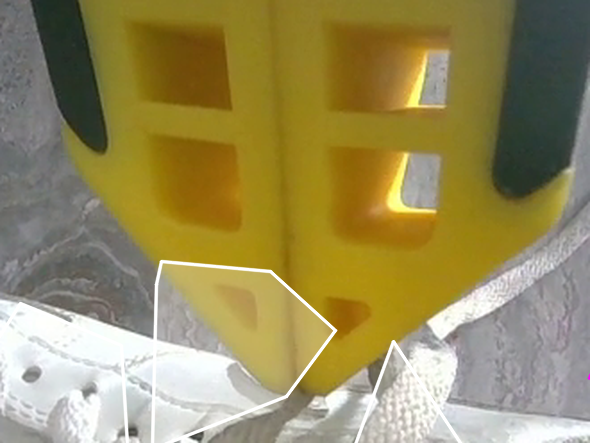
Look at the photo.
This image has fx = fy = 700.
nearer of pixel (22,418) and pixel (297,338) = pixel (297,338)
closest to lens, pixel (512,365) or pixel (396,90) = pixel (396,90)
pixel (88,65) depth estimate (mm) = 71
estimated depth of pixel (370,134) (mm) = 63
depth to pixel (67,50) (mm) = 71
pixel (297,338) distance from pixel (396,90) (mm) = 28
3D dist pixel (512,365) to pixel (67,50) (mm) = 190
